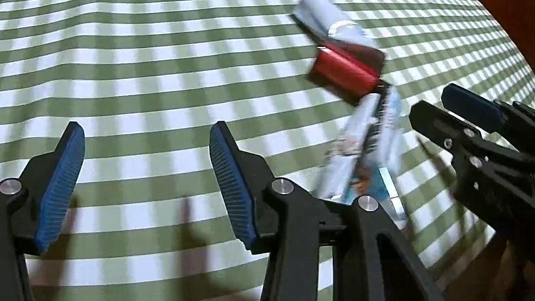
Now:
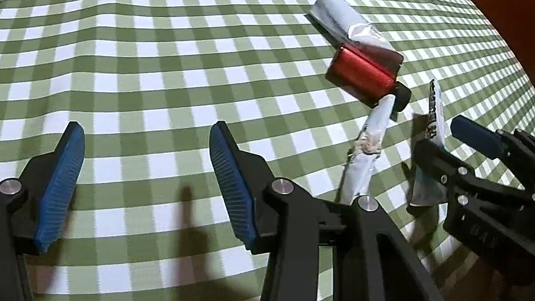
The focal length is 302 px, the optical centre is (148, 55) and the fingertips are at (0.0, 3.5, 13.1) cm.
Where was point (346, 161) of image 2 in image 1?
[322, 163]
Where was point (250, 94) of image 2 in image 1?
[226, 96]
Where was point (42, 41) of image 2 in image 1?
[28, 50]
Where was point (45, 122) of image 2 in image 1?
[28, 127]
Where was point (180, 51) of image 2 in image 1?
[158, 56]
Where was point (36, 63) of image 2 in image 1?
[21, 72]
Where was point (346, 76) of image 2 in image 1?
[327, 76]
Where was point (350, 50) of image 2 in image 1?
[331, 48]
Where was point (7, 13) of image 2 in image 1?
out of view
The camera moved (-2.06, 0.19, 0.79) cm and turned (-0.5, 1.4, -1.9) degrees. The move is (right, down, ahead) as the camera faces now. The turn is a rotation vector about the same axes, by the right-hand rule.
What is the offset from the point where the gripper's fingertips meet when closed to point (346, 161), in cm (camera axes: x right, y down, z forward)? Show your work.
Same point in image 1: (322, 163)
Lens distortion: too large to triangulate
Depth by eye ≈ 14.6 cm
Right of the camera ≈ 12.0 cm
Down from the camera ≈ 6.5 cm
From the fingertips = (right, down, depth) − fingertips = (12.0, 6.5, 14.6) − (0.0, 3.5, 13.1) = (12.0, 3.0, 1.5) cm
Between the fingers? no
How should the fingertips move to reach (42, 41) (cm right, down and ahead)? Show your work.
Same point in image 1: (28, 50)
Lens distortion: too large to triangulate
Depth by eye ≈ 21.3 cm
Right of the camera ≈ -7.8 cm
Down from the camera ≈ -1.0 cm
From the fingertips = (right, down, depth) − fingertips = (-7.8, -1.0, 21.3) − (0.0, 3.5, 13.1) = (-7.8, -4.5, 8.2) cm
Between the fingers? no
